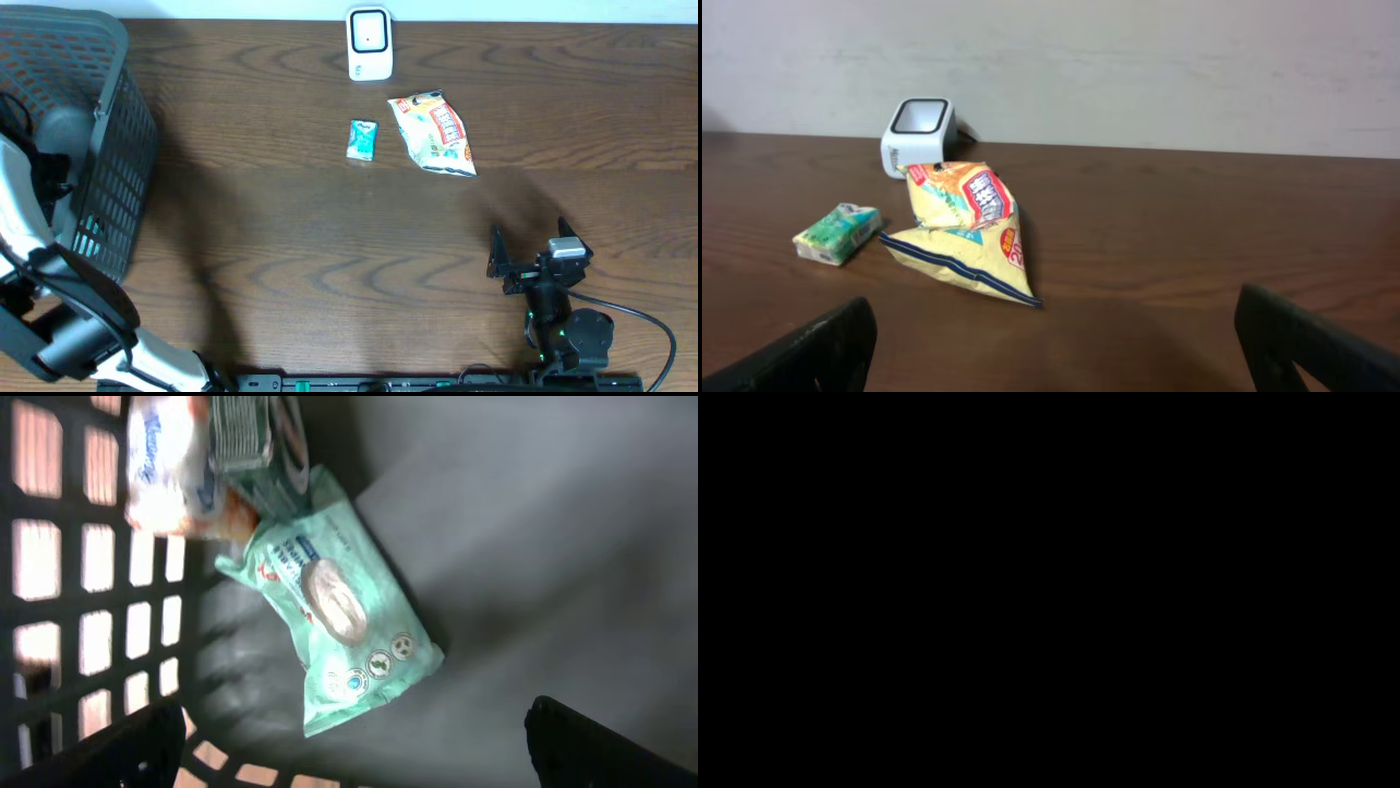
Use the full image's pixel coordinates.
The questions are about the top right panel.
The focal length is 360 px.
Operator: Depth estimate for the small teal pack at 835,231, please. In inches, please. Roughly is fine. Leave out the unit.
Robot: 14
Operator: Compute the depth of the scanner at 920,138 in camera coordinates. In inches, please. Roughly is fine. Leave out the unit.
Robot: 19
Operator: Pixel 996,200 is how far from the camera, in inches? Roughly is fine. Leave out the unit.
Robot: 14
